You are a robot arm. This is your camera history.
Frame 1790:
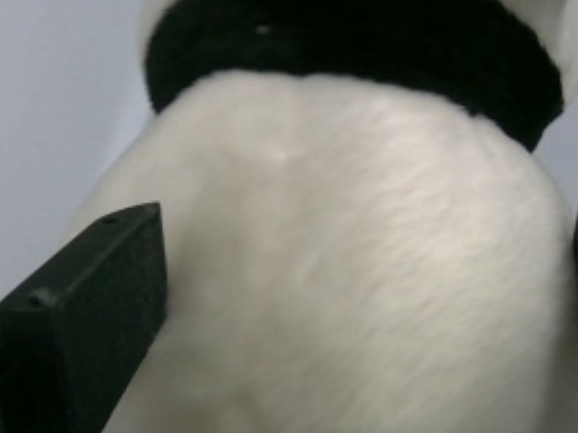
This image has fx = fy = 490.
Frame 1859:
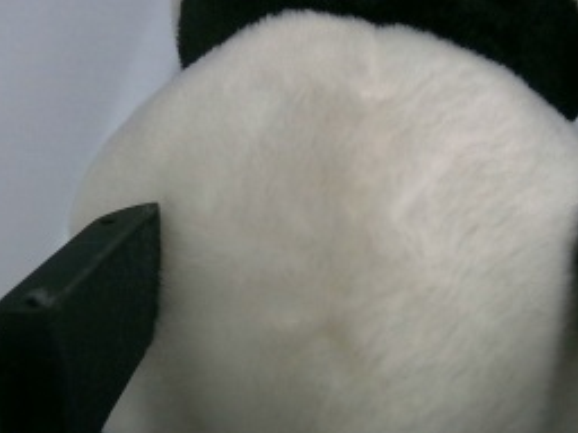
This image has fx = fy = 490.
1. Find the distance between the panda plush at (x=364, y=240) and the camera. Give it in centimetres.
8.4 centimetres
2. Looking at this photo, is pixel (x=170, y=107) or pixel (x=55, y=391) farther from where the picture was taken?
pixel (x=170, y=107)
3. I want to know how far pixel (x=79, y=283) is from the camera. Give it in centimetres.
6.8 centimetres
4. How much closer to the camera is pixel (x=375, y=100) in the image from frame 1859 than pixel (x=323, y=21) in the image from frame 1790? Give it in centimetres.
3.5 centimetres
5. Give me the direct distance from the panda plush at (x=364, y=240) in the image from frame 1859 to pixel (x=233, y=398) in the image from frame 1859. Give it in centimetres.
3.6 centimetres
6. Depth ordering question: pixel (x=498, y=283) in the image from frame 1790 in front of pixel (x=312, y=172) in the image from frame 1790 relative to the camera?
yes
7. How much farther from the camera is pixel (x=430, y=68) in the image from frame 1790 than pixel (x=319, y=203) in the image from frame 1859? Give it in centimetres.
2.8 centimetres
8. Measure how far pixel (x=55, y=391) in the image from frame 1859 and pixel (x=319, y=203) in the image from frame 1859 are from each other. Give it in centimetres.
4.8 centimetres
